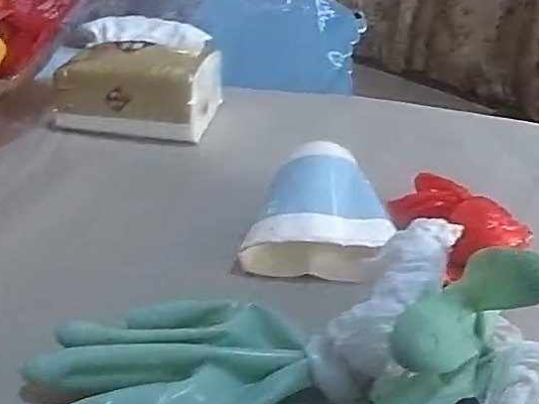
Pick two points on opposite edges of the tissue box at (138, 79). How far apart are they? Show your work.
Physical size ≈ 7.2 cm
Opposite edges: (132, 135), (142, 43)
Size in the image = √((142 − 132)² + (135 − 43)²) = 93 px
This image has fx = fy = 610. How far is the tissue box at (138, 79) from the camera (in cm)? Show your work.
Depth = focal length × physical size / size in the image = 610 × 7.2 / 93 = 47.2 cm
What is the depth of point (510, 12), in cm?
183.9
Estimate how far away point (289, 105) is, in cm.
52.7
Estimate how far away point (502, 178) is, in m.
0.430
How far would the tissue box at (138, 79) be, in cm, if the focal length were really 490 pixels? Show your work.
Depth = focal length × physical size / size in the image = 490 × 7.2 / 93 = 37.9 cm
